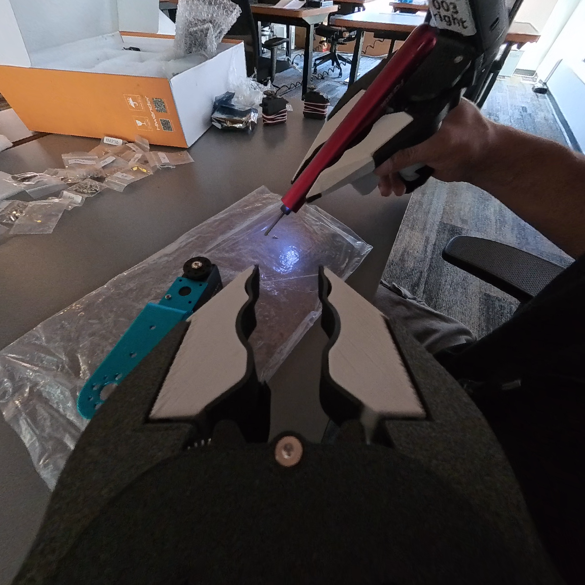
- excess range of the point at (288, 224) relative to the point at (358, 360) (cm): 20.8
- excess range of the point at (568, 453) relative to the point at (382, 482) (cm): 11.1
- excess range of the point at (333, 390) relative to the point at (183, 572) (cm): 3.3
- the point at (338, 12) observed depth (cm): 280.7
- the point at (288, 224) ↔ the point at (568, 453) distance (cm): 28.8
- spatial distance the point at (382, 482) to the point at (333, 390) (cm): 2.6
